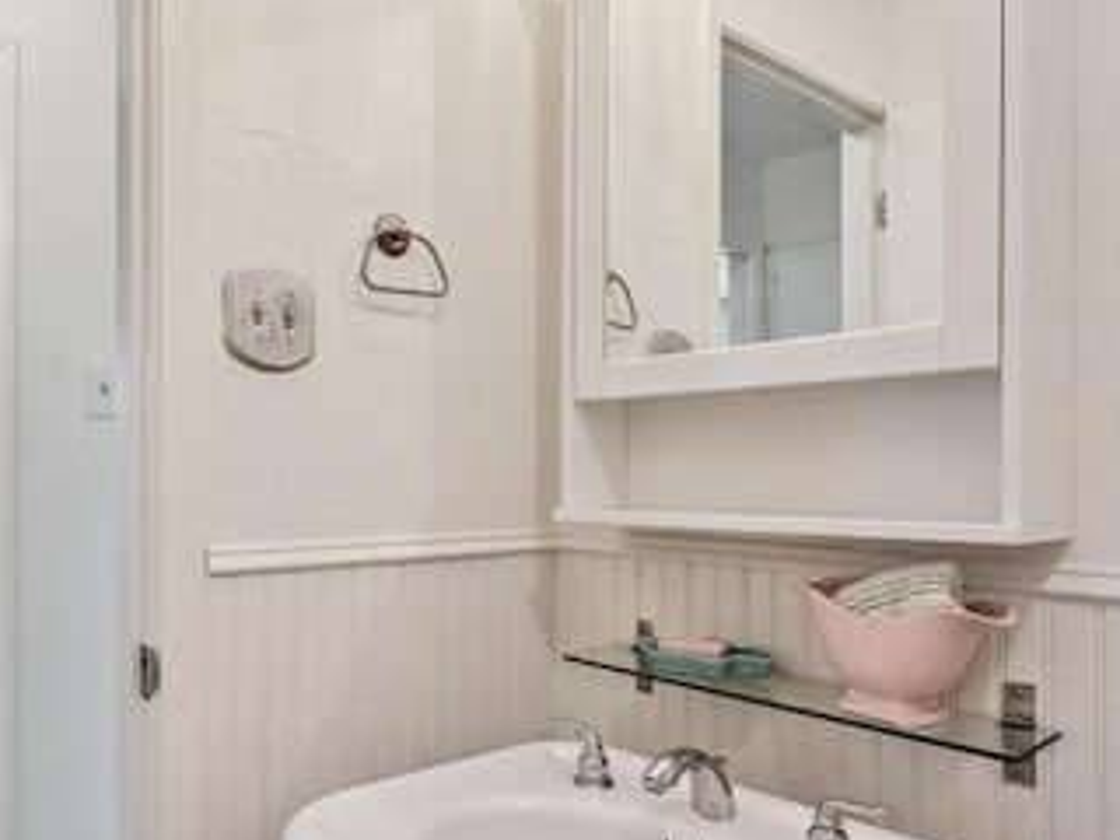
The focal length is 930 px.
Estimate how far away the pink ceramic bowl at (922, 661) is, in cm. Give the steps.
Opposite edges: (810, 612), (1015, 614)
Real span ≈ 21.6 cm
Apparent span = √((1015 - 810)² + (614 - 612)²) = 205 px
Distance from the camera = focal length · real span / apparent span = 930 · 21.6 / 205 = 98.0 cm
